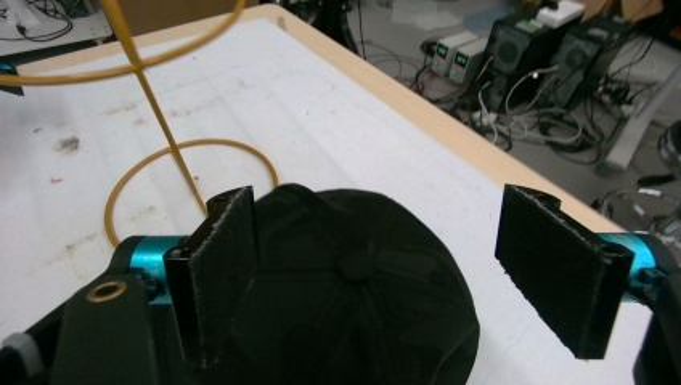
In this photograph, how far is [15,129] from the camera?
392mm

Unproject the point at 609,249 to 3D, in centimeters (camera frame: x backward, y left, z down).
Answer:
(-6.7, -5.2, 1.1)

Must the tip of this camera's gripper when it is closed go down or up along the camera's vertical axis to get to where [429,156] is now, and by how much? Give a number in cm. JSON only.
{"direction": "up", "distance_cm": 4.5}

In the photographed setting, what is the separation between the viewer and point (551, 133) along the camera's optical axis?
141.0 centimetres

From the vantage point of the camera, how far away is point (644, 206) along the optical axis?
1.183 meters

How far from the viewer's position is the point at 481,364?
9.75 inches

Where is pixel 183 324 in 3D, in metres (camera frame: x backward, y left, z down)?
(-0.066, 0.030, 0.026)

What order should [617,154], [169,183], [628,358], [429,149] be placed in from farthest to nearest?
[617,154], [429,149], [169,183], [628,358]

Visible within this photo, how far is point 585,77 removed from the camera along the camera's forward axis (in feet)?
4.504

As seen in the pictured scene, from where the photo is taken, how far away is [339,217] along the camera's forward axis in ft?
0.580

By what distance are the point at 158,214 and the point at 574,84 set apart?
1.604 meters

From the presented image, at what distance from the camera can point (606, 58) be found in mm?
1385

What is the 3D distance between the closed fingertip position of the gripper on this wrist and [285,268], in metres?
0.059

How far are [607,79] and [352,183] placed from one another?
179.3cm

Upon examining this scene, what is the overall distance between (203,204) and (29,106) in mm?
289

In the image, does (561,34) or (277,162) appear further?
(561,34)

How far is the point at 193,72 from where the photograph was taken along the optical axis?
480 mm

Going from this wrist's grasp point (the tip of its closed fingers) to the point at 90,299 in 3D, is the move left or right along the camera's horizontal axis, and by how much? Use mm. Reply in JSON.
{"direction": "left", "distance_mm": 51}

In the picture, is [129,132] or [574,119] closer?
[129,132]

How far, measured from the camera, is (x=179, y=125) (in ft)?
1.331

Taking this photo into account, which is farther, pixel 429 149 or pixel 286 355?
pixel 429 149

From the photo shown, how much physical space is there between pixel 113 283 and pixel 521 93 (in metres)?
1.650

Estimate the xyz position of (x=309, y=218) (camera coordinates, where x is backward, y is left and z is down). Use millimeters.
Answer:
(-174, 16, 14)

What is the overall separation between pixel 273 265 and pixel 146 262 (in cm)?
8.6

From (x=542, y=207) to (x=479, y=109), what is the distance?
60.34 inches

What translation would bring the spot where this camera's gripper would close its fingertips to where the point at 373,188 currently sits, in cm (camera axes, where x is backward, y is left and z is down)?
(-23.8, -2.4, -1.0)

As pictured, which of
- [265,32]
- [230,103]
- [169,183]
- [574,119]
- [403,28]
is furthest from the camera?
[403,28]
